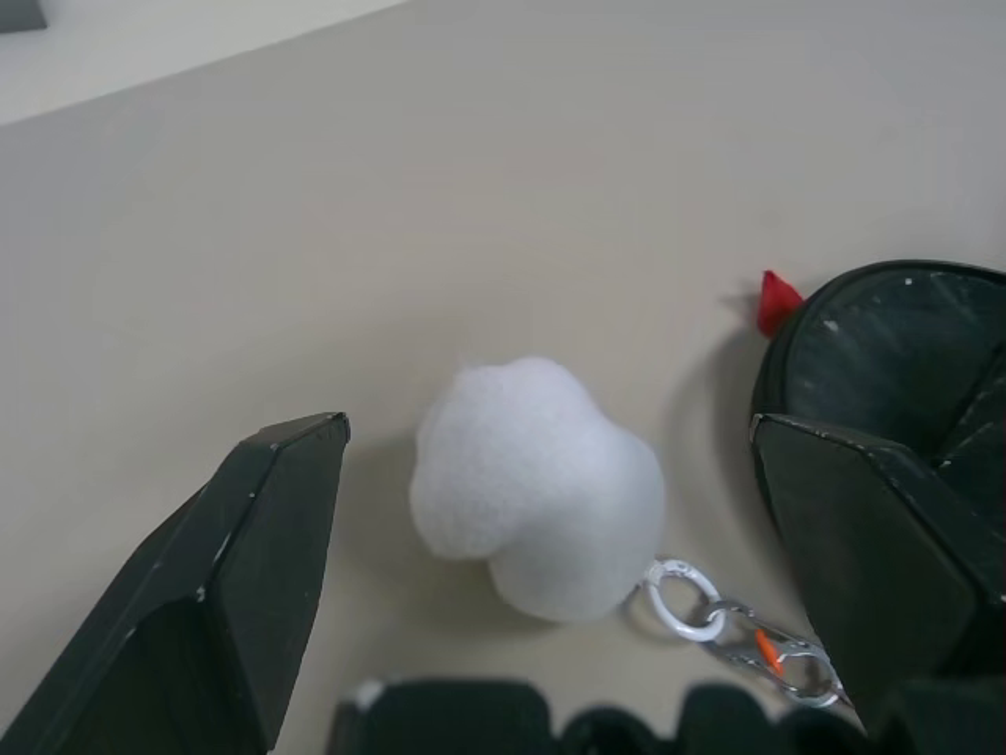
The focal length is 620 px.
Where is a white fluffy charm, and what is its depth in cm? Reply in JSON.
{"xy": [532, 486], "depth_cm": 12.3}
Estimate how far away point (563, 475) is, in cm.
12.4
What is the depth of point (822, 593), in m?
0.083
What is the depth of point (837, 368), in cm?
18.6
